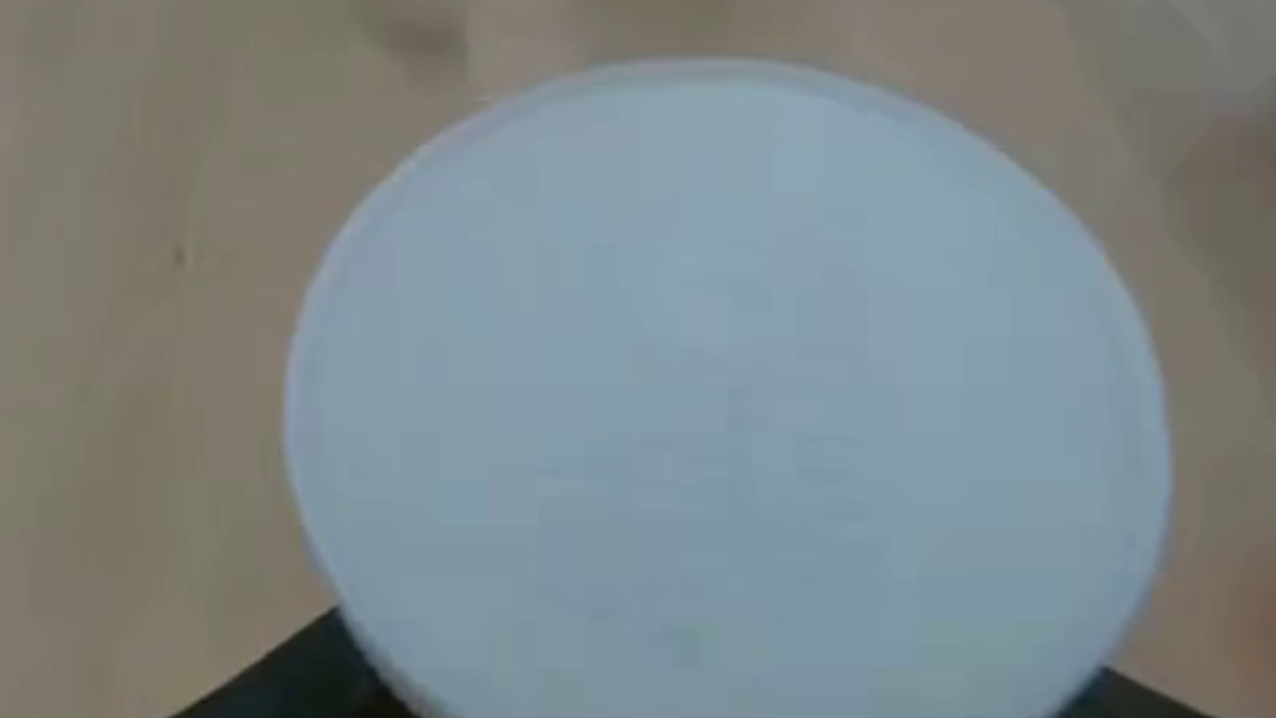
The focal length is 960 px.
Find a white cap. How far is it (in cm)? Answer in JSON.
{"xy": [731, 426], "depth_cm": 4.8}
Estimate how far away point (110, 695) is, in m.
0.220
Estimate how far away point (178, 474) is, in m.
0.249
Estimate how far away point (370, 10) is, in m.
0.347
